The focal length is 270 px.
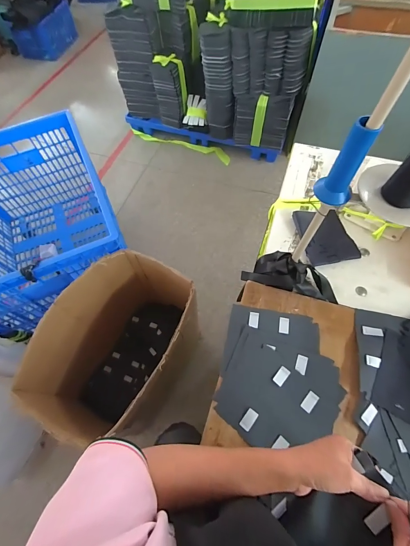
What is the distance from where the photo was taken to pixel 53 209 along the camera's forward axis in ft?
5.908

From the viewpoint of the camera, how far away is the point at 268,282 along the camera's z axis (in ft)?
2.258

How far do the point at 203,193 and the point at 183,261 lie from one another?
690mm

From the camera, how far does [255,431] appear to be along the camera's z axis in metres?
0.531

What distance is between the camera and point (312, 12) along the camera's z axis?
55.57 inches

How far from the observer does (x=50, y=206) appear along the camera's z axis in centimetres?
179.0

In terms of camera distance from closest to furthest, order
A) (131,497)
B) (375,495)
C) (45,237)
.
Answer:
(131,497), (375,495), (45,237)

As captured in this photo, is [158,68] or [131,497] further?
[158,68]

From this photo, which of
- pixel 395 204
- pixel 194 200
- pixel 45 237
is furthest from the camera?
pixel 194 200

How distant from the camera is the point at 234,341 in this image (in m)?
0.611

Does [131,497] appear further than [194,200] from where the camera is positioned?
No

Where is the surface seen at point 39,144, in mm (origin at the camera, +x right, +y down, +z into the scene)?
(-893, -691, 1420)

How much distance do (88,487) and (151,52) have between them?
2.281 meters

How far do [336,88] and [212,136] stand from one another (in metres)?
0.871

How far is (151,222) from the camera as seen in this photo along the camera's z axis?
1.909m

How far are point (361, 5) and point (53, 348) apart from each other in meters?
2.494

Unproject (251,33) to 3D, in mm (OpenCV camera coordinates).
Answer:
(258, -1340, 1479)

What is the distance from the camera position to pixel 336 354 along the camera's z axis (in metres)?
0.602

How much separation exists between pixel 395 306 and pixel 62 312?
965 millimetres

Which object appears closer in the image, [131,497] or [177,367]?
[131,497]

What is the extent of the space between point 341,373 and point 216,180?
183.9 centimetres

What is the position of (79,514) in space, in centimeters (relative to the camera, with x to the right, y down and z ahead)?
(-9.4, 18.2, 20.8)

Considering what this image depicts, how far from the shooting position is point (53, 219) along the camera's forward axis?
178.1 cm
